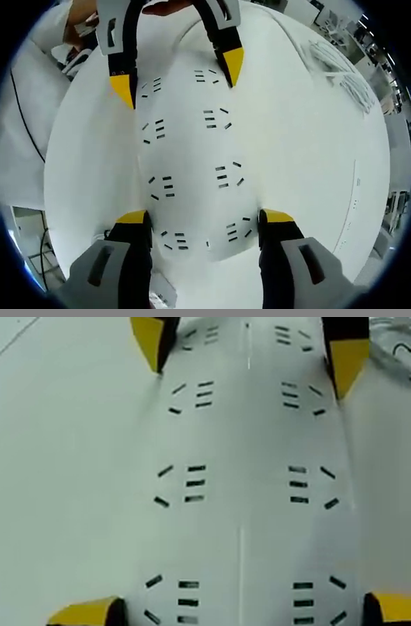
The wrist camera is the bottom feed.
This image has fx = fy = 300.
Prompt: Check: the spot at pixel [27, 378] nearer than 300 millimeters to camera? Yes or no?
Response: Yes.

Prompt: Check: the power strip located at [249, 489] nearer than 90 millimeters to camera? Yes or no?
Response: No.

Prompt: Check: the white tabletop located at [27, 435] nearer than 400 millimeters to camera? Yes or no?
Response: Yes.

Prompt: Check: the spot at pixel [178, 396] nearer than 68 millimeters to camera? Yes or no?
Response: No.

